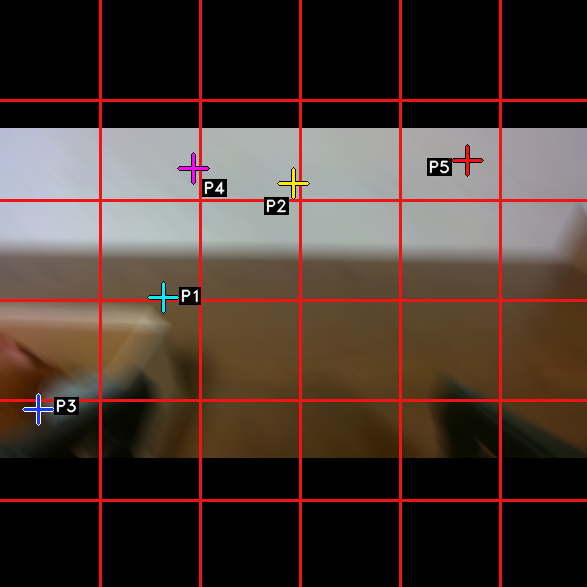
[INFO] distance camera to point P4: 535 mm
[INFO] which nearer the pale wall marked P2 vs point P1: Point P1
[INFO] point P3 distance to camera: 211 mm
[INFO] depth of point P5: 524 mm
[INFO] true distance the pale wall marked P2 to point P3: 478 mm
